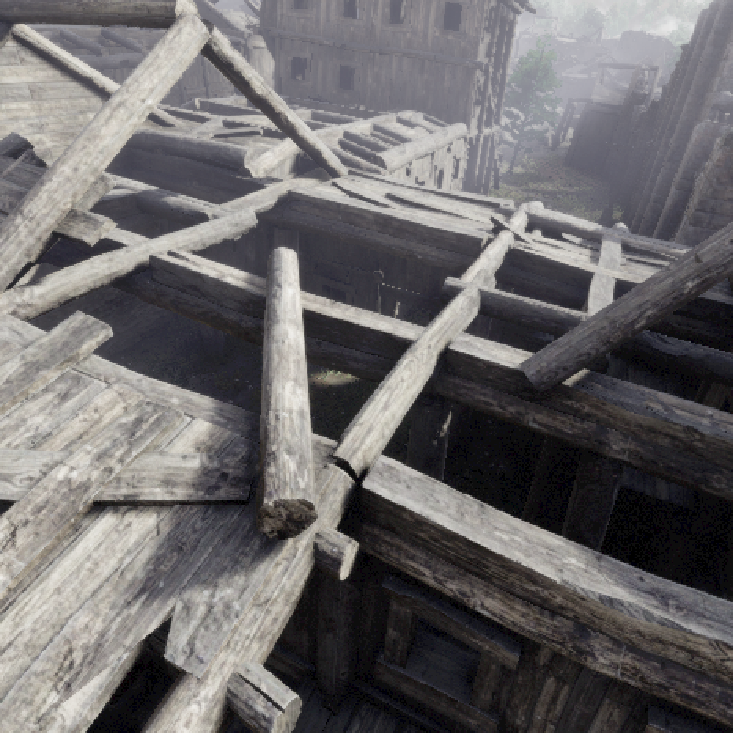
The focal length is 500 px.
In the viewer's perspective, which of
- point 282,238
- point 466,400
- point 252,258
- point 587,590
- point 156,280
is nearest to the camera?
point 587,590

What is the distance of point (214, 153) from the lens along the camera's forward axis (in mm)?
11474

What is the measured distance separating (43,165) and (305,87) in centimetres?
1844

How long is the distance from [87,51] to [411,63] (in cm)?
1651

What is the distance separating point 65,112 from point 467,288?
31.2ft

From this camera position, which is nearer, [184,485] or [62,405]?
[184,485]

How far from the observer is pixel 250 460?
14.8 ft

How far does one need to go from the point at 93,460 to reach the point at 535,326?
18.6 feet

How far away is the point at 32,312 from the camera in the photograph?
6.54 metres

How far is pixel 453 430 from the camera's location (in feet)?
39.4

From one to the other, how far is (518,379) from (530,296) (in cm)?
695

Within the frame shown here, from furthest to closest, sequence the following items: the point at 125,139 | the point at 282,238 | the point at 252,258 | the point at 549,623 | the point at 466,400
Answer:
the point at 252,258 → the point at 282,238 → the point at 125,139 → the point at 466,400 → the point at 549,623

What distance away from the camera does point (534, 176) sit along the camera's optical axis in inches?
1475

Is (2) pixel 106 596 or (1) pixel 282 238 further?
(1) pixel 282 238

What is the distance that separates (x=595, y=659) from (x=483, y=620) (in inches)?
38.6

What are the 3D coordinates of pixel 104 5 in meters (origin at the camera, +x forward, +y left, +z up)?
(8.04, 4.01, 5.61)

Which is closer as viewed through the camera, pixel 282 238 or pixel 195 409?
pixel 195 409

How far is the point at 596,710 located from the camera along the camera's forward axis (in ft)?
14.1

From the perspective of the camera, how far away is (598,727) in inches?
173

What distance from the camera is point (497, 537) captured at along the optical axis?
4028 mm

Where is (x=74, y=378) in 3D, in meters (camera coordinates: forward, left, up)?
(5.30, 2.83, -0.10)

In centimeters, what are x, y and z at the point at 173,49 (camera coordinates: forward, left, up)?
(723, 267, 448)

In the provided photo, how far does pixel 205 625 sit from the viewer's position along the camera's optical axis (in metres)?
3.58
